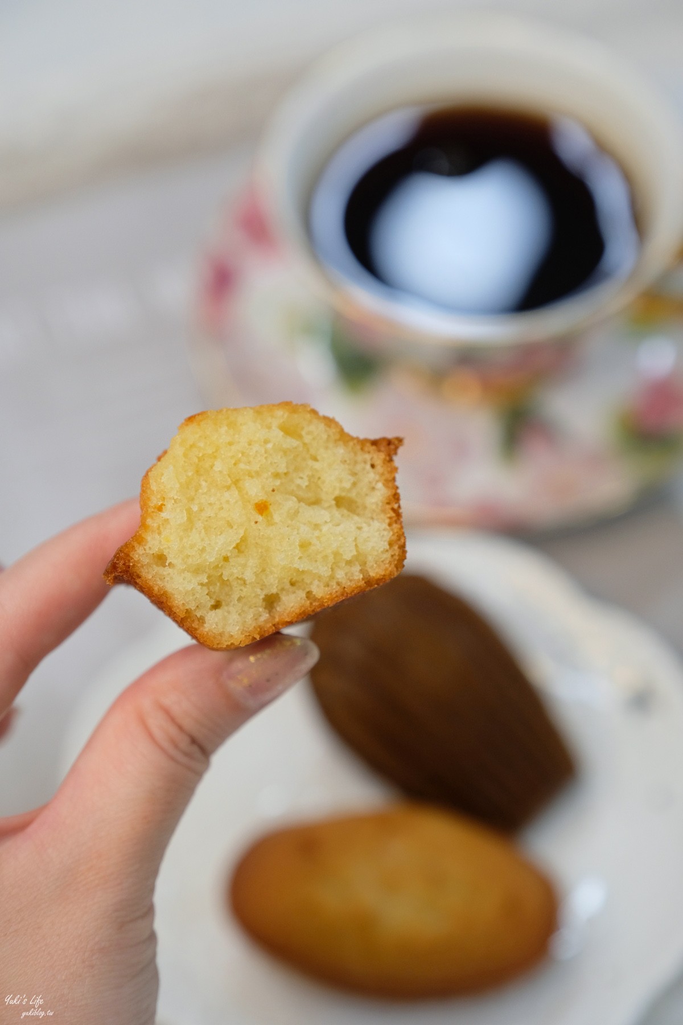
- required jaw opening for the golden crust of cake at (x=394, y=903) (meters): 0.04
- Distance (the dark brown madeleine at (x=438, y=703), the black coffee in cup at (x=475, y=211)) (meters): 0.12
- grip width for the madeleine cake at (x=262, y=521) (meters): 0.05
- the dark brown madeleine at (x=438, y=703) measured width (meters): 0.04
